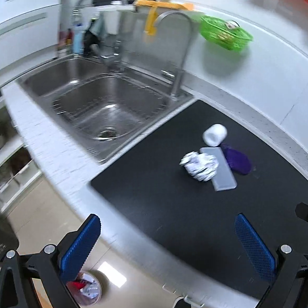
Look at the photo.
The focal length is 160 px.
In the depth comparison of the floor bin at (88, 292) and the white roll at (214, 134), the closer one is the white roll.
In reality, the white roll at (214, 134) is 0.046 m wide.
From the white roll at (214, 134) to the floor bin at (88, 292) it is 1.001 m.
